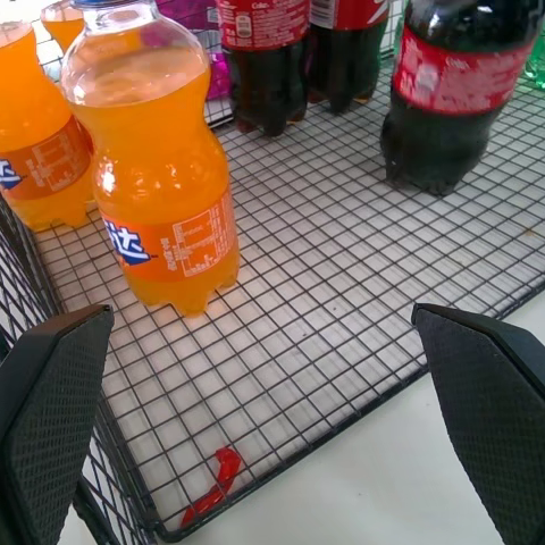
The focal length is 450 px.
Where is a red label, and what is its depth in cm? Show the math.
Location: (438, 80)
Edges: (397, 66), (516, 82)
Apparent size = sqrt((516 - 397)^2 + (82 - 66)^2) = 120 px
Physical size: about 6.0 cm
Distance = focal length * physical size / apparent size = 450 * 6.0 / 120 = 22.5 cm
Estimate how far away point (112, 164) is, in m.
0.18
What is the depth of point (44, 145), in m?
0.26
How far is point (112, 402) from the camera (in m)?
0.21
